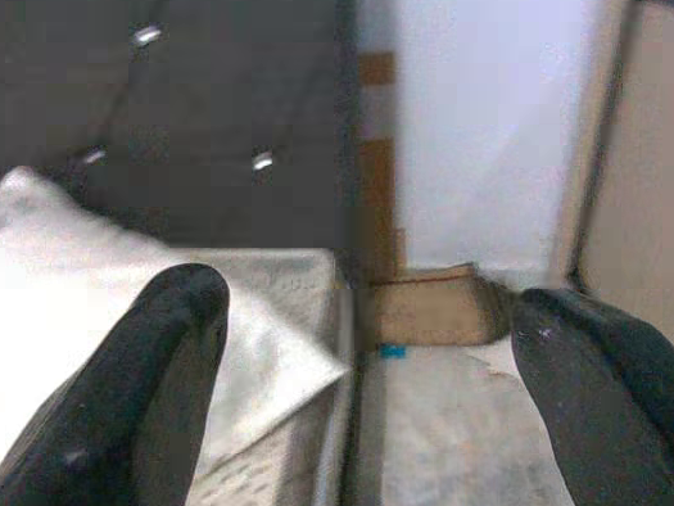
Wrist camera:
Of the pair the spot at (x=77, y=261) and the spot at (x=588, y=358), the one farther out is the spot at (x=77, y=261).
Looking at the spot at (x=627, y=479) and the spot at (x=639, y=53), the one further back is the spot at (x=639, y=53).
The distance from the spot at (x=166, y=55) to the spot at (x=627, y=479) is 29.0 inches.
